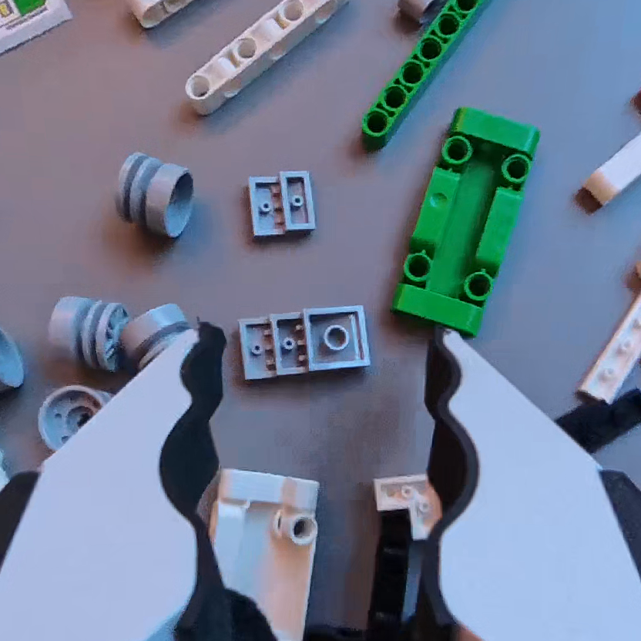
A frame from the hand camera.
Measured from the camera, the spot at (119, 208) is 16.2 cm away.
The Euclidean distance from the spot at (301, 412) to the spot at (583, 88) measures 11.6 cm.
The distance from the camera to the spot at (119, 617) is 6.8 cm.
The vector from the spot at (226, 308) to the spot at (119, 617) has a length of 10.9 cm.
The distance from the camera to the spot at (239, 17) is 18.6 cm.
